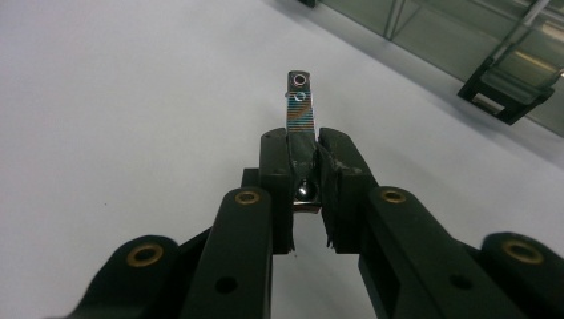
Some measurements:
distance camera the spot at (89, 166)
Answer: 15.0 centimetres
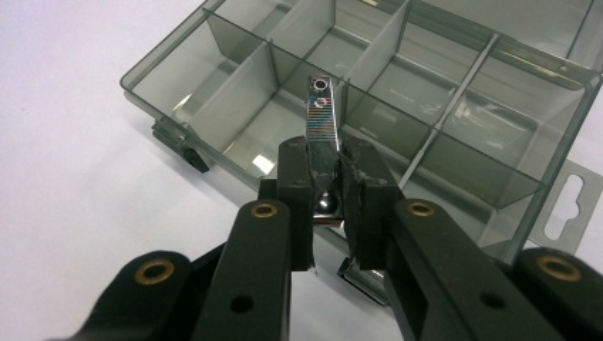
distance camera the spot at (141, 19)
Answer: 23.5 centimetres
